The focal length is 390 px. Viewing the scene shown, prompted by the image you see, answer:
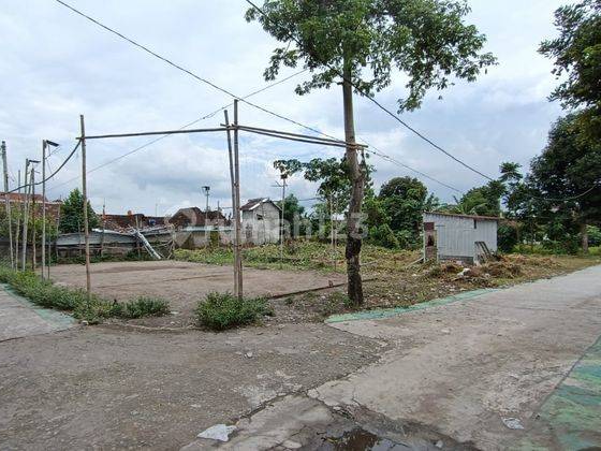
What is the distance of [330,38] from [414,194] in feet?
78.2

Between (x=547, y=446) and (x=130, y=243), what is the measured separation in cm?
2544

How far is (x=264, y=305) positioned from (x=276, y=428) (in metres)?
4.10

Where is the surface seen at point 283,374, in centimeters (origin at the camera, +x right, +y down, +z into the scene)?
(-19, 165, 437)

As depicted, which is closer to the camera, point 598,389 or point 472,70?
point 598,389

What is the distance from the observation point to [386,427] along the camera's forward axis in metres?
3.31

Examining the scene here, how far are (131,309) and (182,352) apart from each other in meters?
2.41

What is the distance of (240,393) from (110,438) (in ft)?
4.18

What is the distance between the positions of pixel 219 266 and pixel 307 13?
13.1 m

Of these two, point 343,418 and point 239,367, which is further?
point 239,367

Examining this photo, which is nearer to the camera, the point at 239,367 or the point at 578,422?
the point at 578,422

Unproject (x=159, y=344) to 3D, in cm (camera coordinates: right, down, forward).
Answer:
(-199, 166, 536)

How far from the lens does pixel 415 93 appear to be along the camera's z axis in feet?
28.2

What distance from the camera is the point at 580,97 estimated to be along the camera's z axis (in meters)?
7.31

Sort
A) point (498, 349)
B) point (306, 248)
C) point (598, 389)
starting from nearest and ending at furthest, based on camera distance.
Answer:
point (598, 389)
point (498, 349)
point (306, 248)

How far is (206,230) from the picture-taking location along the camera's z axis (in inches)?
1124

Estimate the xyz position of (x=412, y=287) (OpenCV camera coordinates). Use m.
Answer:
(3.00, 1.68, 10.98)

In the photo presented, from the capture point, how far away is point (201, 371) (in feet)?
14.3

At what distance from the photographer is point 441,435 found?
3190mm

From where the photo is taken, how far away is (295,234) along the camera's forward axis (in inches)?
1298

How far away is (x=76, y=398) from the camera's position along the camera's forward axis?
354cm

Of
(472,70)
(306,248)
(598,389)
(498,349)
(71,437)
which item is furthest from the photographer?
(306,248)

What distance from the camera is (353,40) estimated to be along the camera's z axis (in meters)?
6.62
